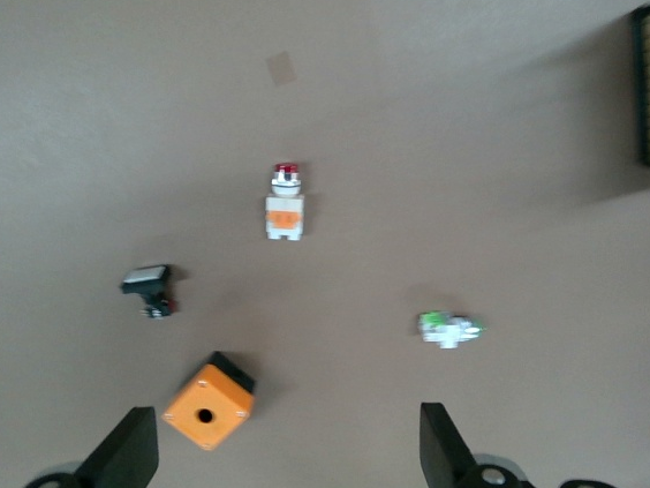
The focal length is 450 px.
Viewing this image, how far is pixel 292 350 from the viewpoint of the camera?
56.4cm

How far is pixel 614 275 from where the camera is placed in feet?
1.719

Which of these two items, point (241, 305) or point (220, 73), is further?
point (241, 305)

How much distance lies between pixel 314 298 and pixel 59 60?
376 mm

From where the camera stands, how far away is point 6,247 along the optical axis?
0.525 m

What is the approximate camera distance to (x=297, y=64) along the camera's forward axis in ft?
1.495

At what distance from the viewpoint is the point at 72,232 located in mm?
518

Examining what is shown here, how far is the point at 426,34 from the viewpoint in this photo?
1.460 feet

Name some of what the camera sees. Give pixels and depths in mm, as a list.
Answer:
- red button (285, 204): 478 mm

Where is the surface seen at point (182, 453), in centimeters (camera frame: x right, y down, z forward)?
(-20.1, 29.6, 62.2)

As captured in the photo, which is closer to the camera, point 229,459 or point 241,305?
point 241,305

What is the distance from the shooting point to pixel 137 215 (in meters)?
0.510

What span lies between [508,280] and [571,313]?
0.298 ft

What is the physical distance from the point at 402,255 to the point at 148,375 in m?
0.364

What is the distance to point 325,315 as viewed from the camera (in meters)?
0.547

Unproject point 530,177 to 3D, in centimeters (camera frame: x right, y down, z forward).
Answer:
(22.5, -7.3, 49.0)

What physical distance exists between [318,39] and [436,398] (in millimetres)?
455

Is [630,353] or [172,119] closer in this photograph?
[172,119]
